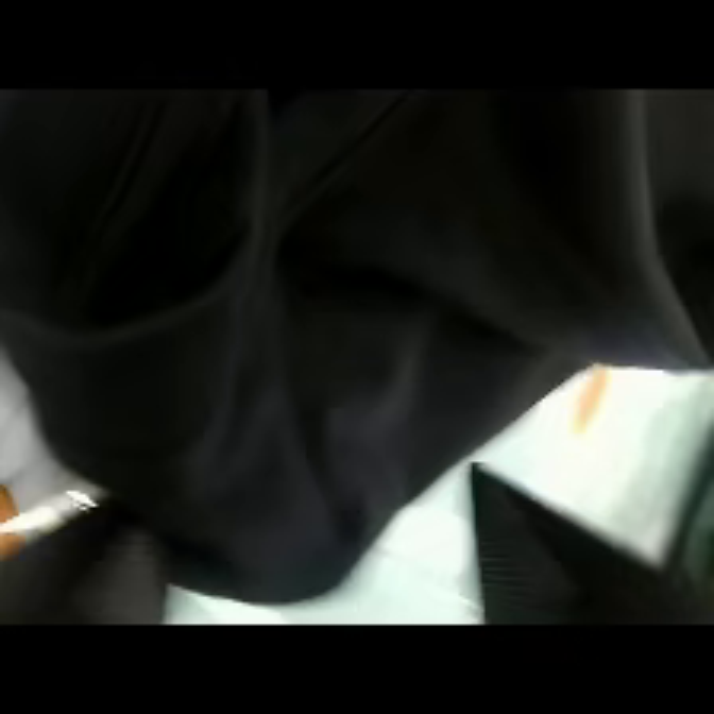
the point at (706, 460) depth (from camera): 50 cm
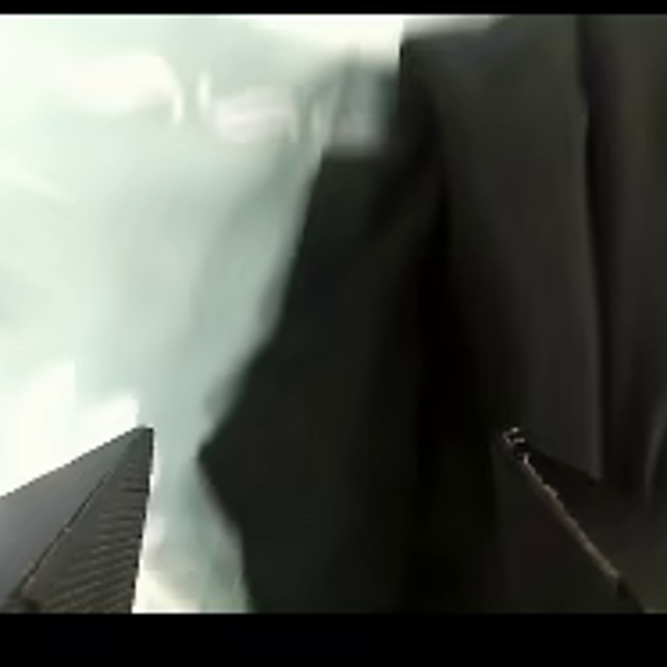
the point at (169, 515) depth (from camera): 22 cm
